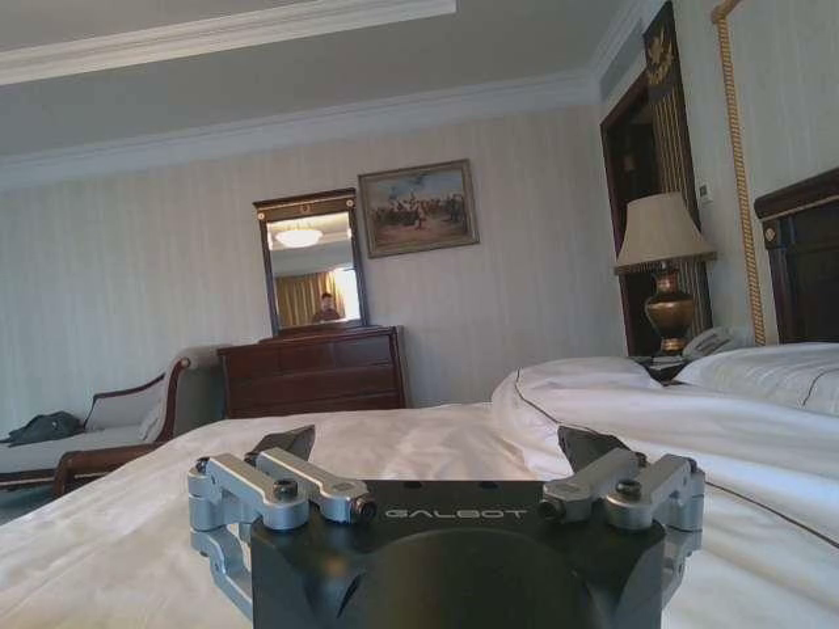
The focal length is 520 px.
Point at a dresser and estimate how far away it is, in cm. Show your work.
Position in the image: (331, 370)
Edges: (224, 377), (401, 366)
Apparent size = sqrt((401 - 224)^2 + (377 - 366)^2) = 177 px
Actual size ≈ 109.4 cm
Distance = focal length * actual size / apparent size = 520 * 109.4 / 177 = 321.4 cm
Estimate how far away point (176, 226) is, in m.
3.59
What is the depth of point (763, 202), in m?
1.71
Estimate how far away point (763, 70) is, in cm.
173.0
